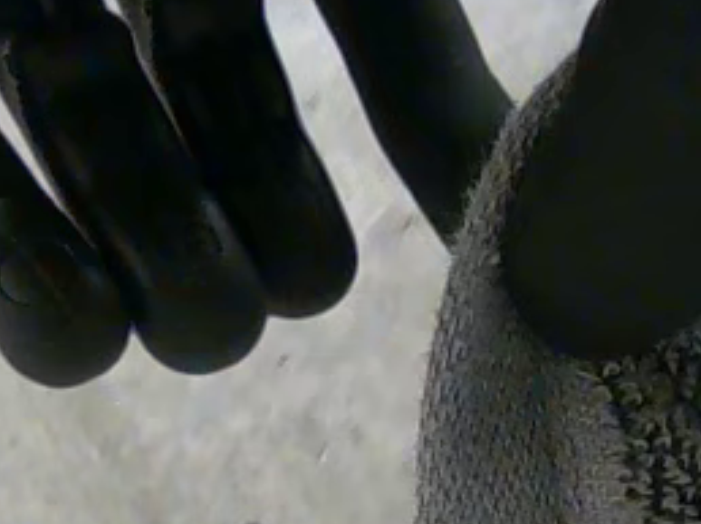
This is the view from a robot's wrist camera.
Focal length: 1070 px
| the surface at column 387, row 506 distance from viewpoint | 69.2cm |
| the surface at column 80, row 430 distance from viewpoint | 65.7cm |
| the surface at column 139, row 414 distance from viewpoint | 67.0cm |
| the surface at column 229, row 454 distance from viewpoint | 67.7cm |
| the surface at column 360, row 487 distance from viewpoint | 69.2cm |
